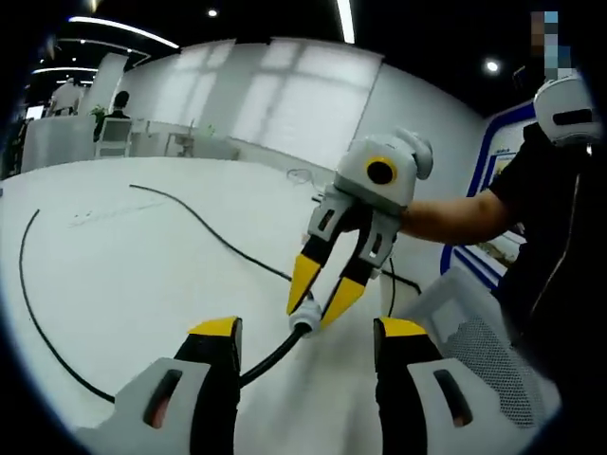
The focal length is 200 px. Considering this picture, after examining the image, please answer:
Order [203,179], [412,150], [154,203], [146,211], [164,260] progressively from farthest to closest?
[203,179] > [154,203] > [146,211] > [164,260] > [412,150]

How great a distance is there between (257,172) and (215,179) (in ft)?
2.004

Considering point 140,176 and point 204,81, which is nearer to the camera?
point 140,176

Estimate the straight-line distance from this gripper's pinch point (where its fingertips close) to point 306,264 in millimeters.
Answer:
55

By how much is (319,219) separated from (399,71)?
9.581 feet

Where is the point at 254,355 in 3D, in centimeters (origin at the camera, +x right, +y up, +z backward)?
(-5.9, -14.4, -19.1)

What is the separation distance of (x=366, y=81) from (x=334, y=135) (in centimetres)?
90.8

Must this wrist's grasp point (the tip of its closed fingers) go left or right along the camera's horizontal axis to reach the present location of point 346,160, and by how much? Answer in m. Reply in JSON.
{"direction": "right", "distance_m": 0.033}

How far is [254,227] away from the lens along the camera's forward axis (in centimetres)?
51.9

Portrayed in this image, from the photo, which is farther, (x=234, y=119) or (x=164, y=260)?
(x=234, y=119)

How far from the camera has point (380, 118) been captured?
6.932ft

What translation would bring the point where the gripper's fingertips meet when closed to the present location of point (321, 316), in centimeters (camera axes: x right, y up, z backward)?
(0.8, -0.8, -3.0)

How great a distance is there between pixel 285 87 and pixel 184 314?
3001 mm

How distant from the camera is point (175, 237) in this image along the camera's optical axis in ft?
1.096

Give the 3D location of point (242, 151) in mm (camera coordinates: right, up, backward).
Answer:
(-967, 1197, -2766)

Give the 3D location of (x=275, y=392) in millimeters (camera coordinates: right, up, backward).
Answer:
(-32, -167, -154)

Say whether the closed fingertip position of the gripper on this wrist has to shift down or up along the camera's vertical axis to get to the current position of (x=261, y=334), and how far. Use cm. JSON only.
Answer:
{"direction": "down", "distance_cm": 7.3}

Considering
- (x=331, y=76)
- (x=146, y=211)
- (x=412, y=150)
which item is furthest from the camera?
(x=331, y=76)

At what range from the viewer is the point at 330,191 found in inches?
7.88

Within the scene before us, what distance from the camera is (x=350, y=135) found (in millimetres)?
2317

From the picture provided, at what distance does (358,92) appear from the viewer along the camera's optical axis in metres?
2.099

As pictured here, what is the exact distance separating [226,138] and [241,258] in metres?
3.058

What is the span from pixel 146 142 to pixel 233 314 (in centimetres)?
396.9

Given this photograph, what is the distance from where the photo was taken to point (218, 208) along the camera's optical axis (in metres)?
0.545

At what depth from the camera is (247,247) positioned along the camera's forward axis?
40.9 centimetres

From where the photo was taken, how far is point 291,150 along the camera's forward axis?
2.582m

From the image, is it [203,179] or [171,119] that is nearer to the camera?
[203,179]
